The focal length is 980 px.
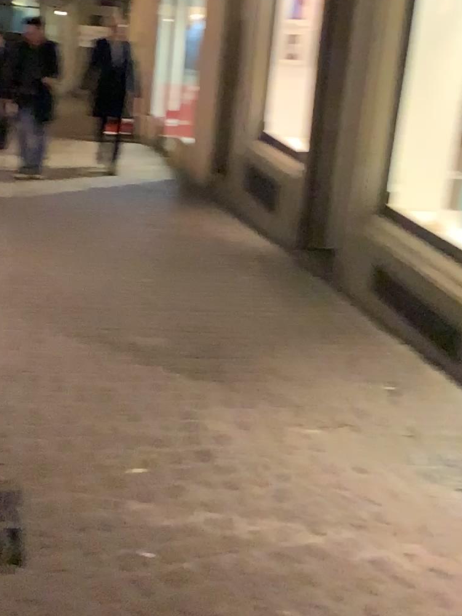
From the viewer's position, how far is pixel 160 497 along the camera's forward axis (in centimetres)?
301

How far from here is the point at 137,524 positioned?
283 centimetres

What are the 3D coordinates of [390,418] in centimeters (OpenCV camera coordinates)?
(59, 41, 371)

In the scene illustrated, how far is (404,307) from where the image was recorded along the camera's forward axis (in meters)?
4.68

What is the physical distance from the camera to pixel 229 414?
146 inches

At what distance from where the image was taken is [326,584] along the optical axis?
8.44 feet

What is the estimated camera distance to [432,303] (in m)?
4.45

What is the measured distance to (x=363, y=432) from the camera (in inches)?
141

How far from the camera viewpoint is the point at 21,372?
13.1ft

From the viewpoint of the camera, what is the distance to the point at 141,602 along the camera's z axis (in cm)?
243
